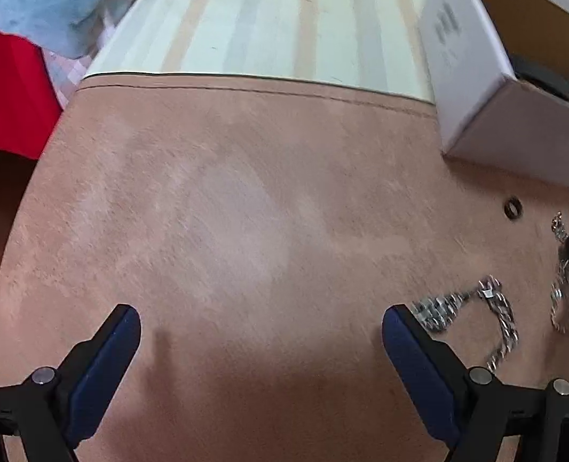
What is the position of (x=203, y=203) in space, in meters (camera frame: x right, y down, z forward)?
(-0.038, -0.013, 0.151)

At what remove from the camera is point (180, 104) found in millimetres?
167

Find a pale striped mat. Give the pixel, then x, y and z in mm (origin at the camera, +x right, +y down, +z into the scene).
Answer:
[283,2], at (3, -166, 196)

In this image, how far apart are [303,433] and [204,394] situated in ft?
0.154

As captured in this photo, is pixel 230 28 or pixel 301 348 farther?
pixel 230 28

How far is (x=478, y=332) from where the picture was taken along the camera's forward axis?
0.456 feet

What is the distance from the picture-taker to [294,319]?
13.9 centimetres

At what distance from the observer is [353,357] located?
0.135 metres

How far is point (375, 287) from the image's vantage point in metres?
0.144

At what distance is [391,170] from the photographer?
0.160 meters

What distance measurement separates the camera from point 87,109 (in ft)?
0.540

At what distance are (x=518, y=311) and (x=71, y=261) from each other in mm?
237

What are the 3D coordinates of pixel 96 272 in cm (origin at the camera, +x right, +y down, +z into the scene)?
(-9.0, 2.1, 13.9)

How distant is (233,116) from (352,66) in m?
0.081

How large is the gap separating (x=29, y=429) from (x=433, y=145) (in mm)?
206

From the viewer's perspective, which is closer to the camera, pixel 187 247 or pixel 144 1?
pixel 187 247

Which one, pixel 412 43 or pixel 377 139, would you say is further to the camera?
pixel 412 43

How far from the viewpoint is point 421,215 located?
15.4 centimetres
